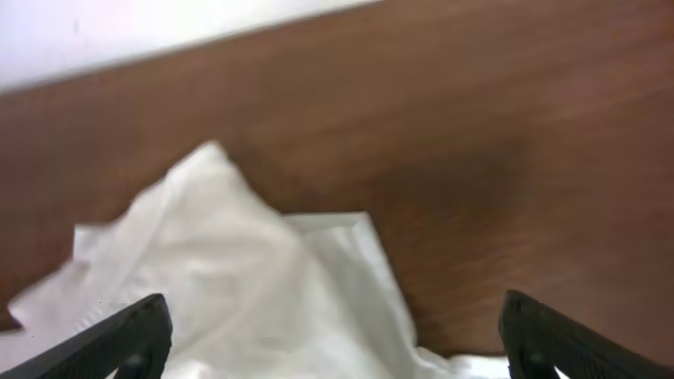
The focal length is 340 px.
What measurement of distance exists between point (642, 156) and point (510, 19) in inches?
5.43

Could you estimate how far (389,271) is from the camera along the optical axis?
193 mm

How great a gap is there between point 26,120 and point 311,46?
21.3 centimetres

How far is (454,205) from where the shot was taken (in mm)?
209

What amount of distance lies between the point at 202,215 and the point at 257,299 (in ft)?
0.18

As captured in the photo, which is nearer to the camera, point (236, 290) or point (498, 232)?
point (236, 290)

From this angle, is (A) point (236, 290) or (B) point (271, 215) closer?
(A) point (236, 290)

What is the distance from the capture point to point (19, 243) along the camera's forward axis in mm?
208

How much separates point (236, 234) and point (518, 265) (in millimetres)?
158

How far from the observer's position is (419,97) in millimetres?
241

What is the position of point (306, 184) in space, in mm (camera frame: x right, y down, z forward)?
(-20, -4, 217)

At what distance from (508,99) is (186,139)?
225mm

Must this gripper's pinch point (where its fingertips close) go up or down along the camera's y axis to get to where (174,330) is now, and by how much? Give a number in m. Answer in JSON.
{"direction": "down", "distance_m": 0.032}

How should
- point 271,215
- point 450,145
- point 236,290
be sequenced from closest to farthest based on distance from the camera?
point 236,290 < point 271,215 < point 450,145

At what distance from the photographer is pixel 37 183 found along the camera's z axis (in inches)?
8.81

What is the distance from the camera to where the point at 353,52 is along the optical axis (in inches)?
10.21

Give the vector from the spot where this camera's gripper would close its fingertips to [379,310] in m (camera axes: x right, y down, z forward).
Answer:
(0.023, 0.031, 0.090)

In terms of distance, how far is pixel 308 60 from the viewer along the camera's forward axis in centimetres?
25.7

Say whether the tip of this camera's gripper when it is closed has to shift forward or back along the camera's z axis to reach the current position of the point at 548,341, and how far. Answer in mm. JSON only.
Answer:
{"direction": "back", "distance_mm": 21}

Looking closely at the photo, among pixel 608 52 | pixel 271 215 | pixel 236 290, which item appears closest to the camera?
pixel 236 290

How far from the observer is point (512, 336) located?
0.294 feet

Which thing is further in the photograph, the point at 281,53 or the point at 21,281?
the point at 281,53

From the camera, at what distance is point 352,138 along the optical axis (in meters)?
0.23

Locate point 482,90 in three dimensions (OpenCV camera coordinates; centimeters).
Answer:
(10.3, -7.1, 24.2)

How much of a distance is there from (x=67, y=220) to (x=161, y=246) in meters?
0.08

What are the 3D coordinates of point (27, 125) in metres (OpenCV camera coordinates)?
(-0.222, -0.046, 0.242)

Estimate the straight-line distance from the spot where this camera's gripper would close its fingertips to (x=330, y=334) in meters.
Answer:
0.07
